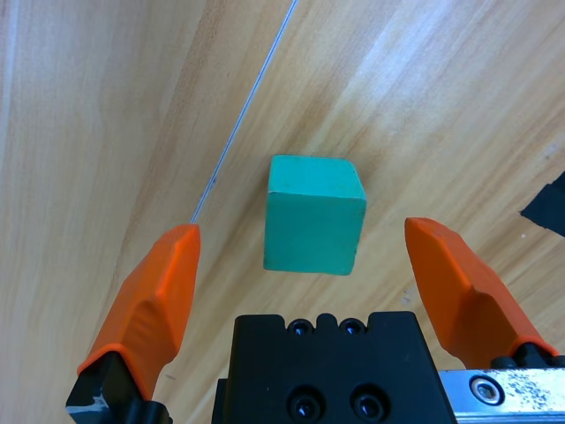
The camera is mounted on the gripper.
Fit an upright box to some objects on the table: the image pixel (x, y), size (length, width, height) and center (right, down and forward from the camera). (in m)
1. green cube: [316, 207], [0.041, 0.039, 0.041], [0.013, -0.002, 0.164] m

